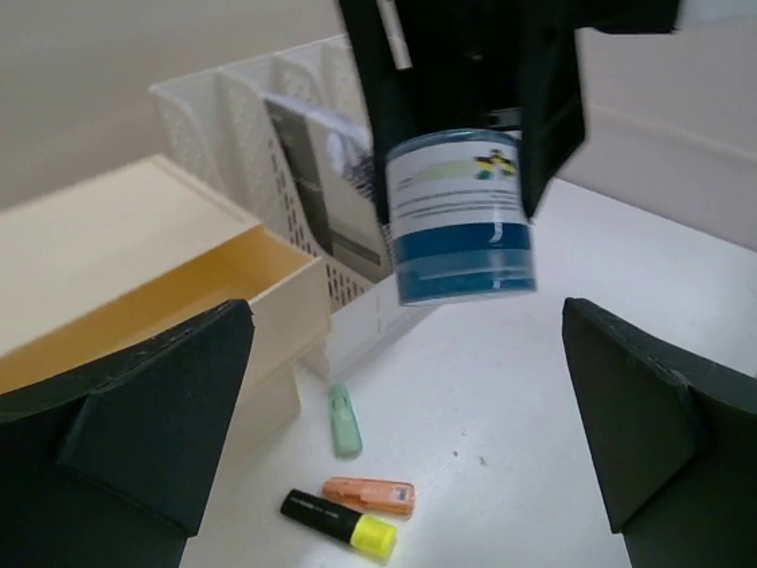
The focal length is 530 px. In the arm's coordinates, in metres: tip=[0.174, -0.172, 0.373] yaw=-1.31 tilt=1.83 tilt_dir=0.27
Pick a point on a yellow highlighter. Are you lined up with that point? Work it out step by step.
Yellow highlighter: at (363, 533)
Spot straight below the gripper: below the picture
Error right in the picture ≈ -0.034 m
Error up in the picture ≈ 0.108 m
Picture right, in the arm's axes = (cos(yaw), sin(yaw)) = (cos(-1.31), sin(-1.31)) = (0.258, -0.966)
Picture up, in the arm's axes = (-sin(yaw), cos(yaw)) = (0.966, 0.258)
Move = error right × picture right + error up × picture up = -0.034 × (0.258, -0.966) + 0.108 × (0.966, 0.258) = (0.096, 0.061) m
Goal = tip + move = (0.174, -0.172) + (0.096, 0.061) = (0.270, -0.111) m
Length of the move = √(0.096² + 0.061²) = 0.114 m
Lined up (within 0.02 m)? 0.114 ≥ 0.02, so no
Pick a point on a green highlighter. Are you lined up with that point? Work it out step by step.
Green highlighter: at (343, 420)
Spot straight below the gripper: below the picture
Error right in the picture ≈ -0.066 m
Error up in the picture ≈ 0.223 m
Picture right, in the arm's axes = (cos(yaw), sin(yaw)) = (cos(-1.31), sin(-1.31)) = (0.258, -0.966)
Picture up, in the arm's axes = (-sin(yaw), cos(yaw)) = (0.966, 0.258)
Move = error right × picture right + error up × picture up = -0.066 × (0.258, -0.966) + 0.223 × (0.966, 0.258) = (0.198, 0.121) m
Goal = tip + move = (0.174, -0.172) + (0.198, 0.121) = (0.372, -0.051) m
Length of the move = √(0.198² + 0.121²) = 0.232 m
Lined up (within 0.02 m)? 0.232 ≥ 0.02, so no
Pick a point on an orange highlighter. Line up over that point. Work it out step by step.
Orange highlighter: at (387, 497)
Spot straight below the gripper: below the picture
Error right in the picture ≈ -0.016 m
Error up in the picture ≈ 0.141 m
Picture right, in the arm's axes = (cos(yaw), sin(yaw)) = (cos(-1.31), sin(-1.31)) = (0.258, -0.966)
Picture up, in the arm's axes = (-sin(yaw), cos(yaw)) = (0.966, 0.258)
Move = error right × picture right + error up × picture up = -0.016 × (0.258, -0.966) + 0.141 × (0.966, 0.258) = (0.132, 0.052) m
Goal = tip + move = (0.174, -0.172) + (0.132, 0.052) = (0.306, -0.120) m
Length of the move = √(0.132² + 0.052²) = 0.142 m
Lined up before moving (within 0.02 m)? 0.142 ≥ 0.02, so no
